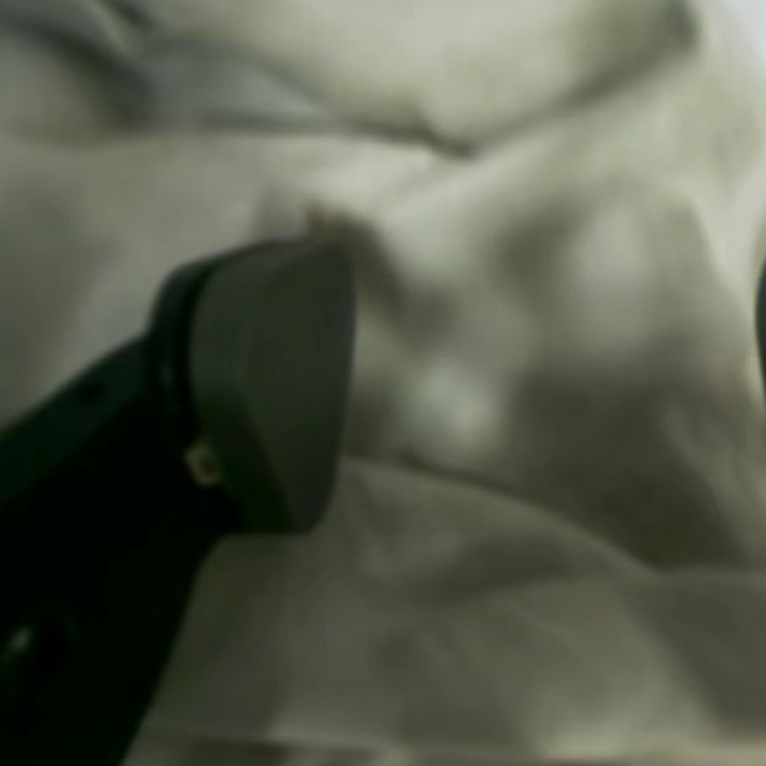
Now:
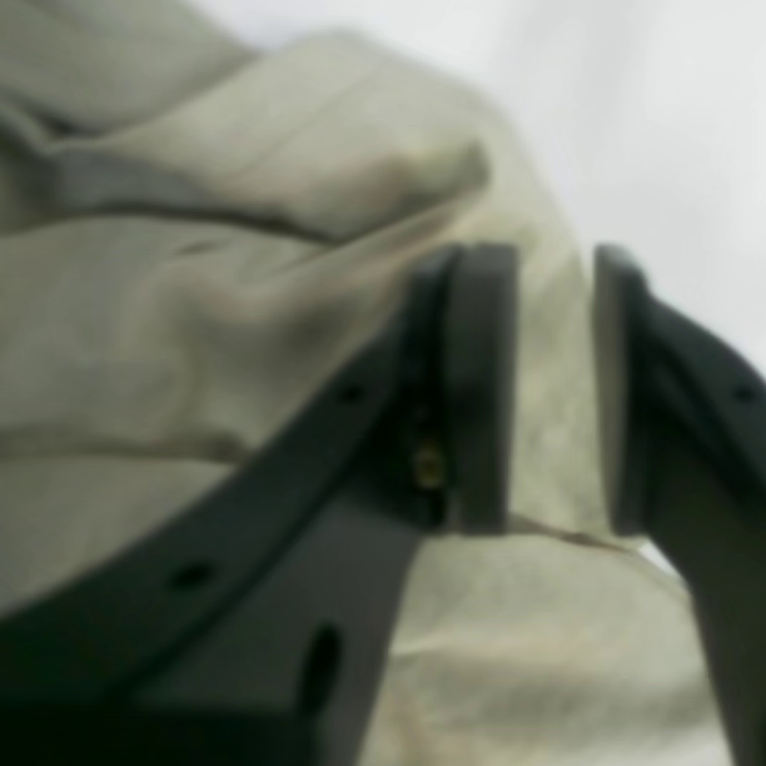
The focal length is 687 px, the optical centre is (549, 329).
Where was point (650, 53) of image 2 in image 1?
out of view
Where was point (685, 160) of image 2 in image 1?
out of view
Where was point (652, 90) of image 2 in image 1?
out of view
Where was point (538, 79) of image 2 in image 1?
out of view
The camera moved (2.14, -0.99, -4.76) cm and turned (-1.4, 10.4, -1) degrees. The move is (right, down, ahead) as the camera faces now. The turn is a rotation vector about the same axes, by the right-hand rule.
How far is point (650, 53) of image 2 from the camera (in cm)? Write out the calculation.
In image 1: out of view, so can't triangulate
Estimated depth ≈ 21.7 cm
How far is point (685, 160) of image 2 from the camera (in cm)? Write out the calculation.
In image 1: out of view, so can't triangulate
Estimated depth ≈ 21.7 cm
